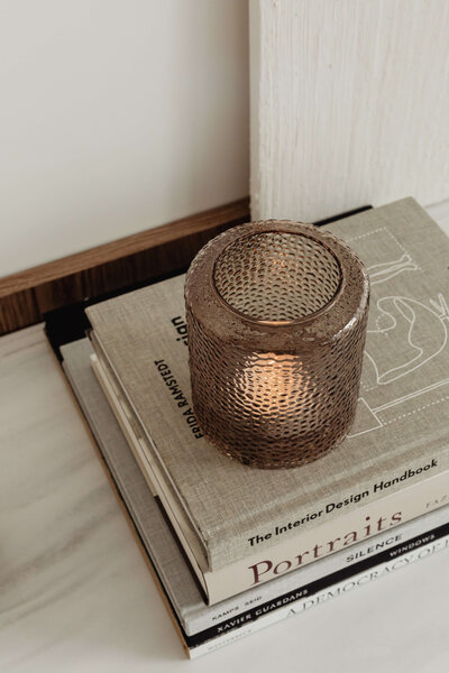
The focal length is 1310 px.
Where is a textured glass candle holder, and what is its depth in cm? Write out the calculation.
Location: (275, 340)
Edge pixels: (273, 466), (277, 221)
Apparent span = √((277 - 273)² + (466 - 221)²) = 245 px
Actual span ≈ 13.0 cm
Distance from the camera = focal length × actual span / apparent span = 1310 × 13.0 / 245 = 69.5 cm
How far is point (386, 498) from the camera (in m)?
0.746
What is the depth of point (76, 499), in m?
0.811
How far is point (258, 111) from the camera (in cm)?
82.8
